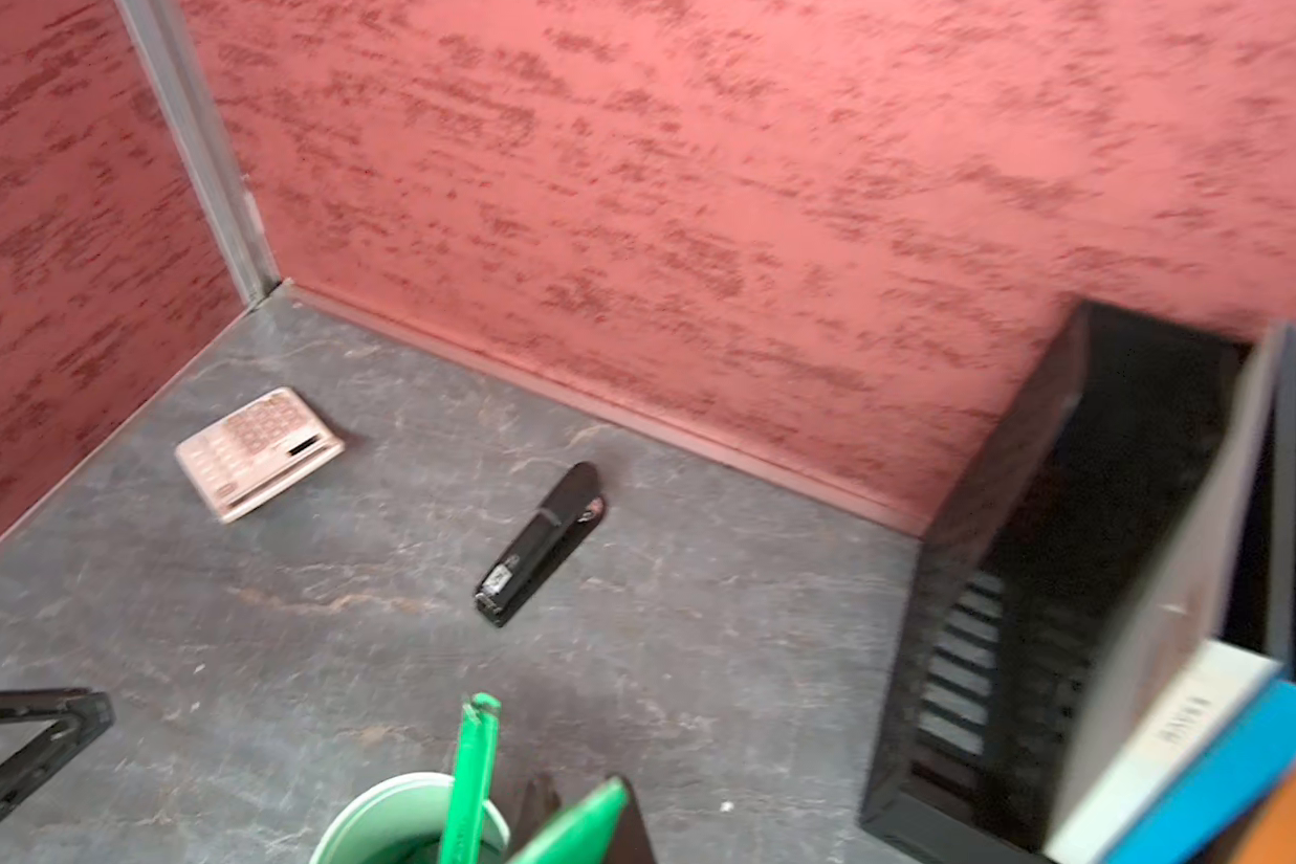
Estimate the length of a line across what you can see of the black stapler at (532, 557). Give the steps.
True size ≈ 14.6 cm
Edges: (484, 615), (599, 477)
Apparent size = √((599 − 484)² + (615 − 477)²) = 180 px
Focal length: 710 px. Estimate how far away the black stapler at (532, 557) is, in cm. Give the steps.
Depth = focal length × true size / apparent size = 710 × 14.6 / 180 = 57.6 cm
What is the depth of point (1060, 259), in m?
0.466
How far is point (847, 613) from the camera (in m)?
0.612
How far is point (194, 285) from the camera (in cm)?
81.7
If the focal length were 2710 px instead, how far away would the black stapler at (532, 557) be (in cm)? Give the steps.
Depth = focal length × true size / apparent size = 2710 × 14.6 / 180 = 219.8 cm
